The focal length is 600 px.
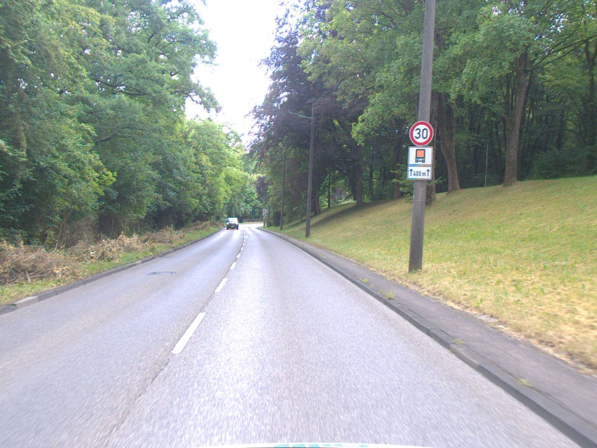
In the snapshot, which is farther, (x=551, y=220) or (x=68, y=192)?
(x=68, y=192)

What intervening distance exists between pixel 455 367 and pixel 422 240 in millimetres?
16385

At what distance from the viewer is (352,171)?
206ft

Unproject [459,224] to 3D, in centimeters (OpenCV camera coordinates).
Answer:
(643, 1, 2420)

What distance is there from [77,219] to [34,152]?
33.9 ft

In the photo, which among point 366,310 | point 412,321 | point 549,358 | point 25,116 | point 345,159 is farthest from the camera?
point 345,159

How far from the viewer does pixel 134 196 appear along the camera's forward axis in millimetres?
31118

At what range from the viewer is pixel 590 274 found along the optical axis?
10506 mm

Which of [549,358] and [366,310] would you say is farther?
[366,310]

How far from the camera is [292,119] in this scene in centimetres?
5555

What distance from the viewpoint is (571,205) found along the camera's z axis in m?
18.9

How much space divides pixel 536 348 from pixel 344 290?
263 inches

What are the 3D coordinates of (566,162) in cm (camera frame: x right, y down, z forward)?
(1835, -404, 4150)

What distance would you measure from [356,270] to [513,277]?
6.79m

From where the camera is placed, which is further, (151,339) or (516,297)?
(516,297)

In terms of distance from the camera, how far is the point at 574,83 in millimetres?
35484

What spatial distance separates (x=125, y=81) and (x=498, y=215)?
1815 centimetres

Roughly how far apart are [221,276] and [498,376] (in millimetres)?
11495

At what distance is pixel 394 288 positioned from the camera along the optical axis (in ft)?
42.1

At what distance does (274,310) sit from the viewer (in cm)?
1034

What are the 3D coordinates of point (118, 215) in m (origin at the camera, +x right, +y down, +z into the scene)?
(-9.72, -0.44, 32.45)

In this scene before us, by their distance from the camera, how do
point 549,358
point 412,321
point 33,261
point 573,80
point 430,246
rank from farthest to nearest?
point 573,80 → point 430,246 → point 33,261 → point 412,321 → point 549,358

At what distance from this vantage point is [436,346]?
294 inches
